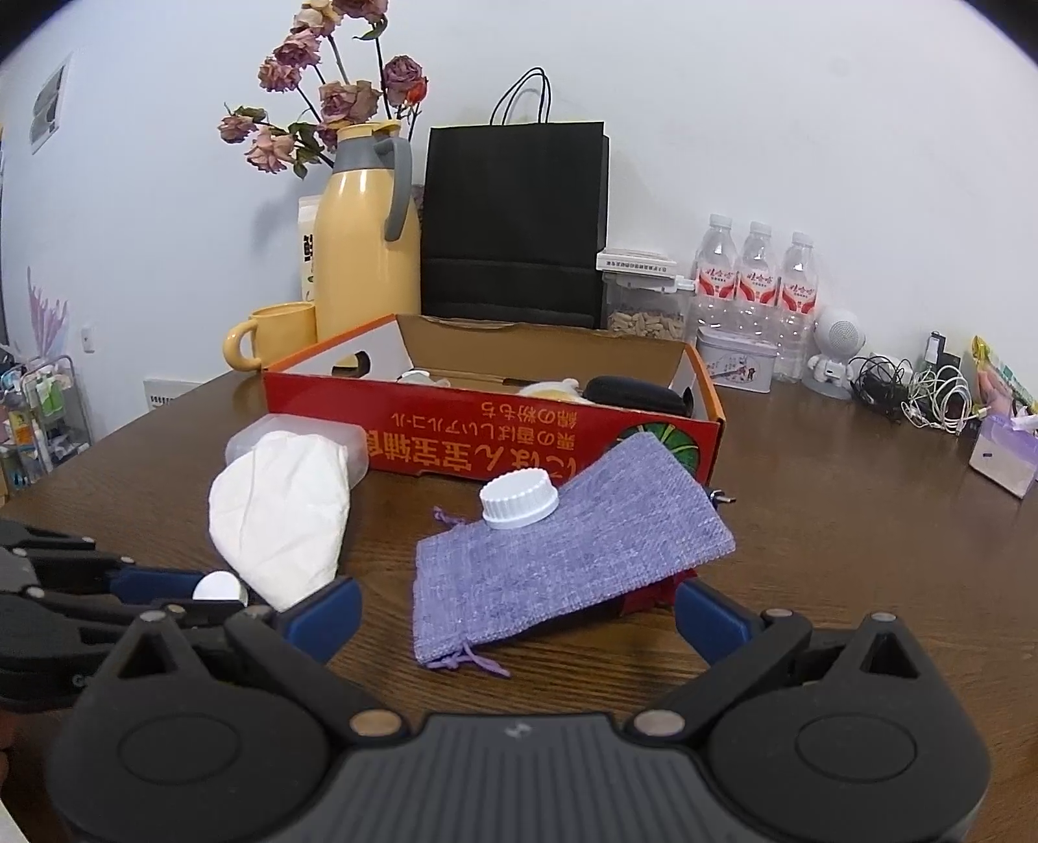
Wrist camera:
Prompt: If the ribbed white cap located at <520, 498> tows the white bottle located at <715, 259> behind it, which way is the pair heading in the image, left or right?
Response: Left.

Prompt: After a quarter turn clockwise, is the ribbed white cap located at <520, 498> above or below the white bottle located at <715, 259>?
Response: Above.

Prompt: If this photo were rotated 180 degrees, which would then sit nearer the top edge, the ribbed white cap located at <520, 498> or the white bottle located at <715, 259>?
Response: The ribbed white cap.

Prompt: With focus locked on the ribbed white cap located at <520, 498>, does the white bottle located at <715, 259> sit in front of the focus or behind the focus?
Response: Behind the focus.

